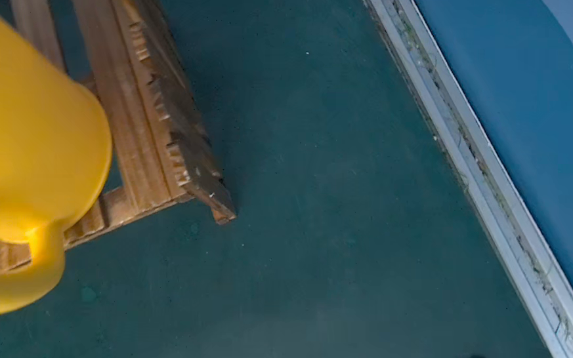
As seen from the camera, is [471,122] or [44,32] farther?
[471,122]

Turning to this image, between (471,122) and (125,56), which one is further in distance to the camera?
(471,122)

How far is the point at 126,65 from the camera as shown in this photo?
10.30 inches

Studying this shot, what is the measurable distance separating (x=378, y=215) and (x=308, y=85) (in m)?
0.129

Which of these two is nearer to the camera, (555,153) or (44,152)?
(44,152)

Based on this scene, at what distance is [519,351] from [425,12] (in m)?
0.297

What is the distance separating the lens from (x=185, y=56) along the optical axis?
16.92 inches

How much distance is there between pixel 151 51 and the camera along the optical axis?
258 mm

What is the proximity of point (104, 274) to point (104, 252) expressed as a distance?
0.73 inches

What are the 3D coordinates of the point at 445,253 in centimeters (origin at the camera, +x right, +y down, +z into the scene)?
(13.0, 5.6, 38.8)

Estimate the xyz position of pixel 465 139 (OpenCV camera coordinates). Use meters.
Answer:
(0.159, -0.035, 0.418)

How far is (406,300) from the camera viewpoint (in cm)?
38.0

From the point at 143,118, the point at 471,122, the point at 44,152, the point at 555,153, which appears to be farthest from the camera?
the point at 471,122

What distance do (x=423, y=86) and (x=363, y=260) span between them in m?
0.159

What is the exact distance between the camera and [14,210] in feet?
0.613

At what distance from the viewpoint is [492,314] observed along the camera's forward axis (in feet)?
1.240

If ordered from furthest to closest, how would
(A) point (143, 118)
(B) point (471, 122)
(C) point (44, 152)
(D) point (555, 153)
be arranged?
(B) point (471, 122), (D) point (555, 153), (A) point (143, 118), (C) point (44, 152)

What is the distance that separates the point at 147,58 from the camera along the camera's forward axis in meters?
0.246

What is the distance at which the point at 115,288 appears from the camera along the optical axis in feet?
1.258

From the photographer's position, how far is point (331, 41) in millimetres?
431

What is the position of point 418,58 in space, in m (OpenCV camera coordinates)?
(0.124, -0.109, 0.435)

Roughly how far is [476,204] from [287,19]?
0.236 meters

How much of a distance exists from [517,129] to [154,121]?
0.309m
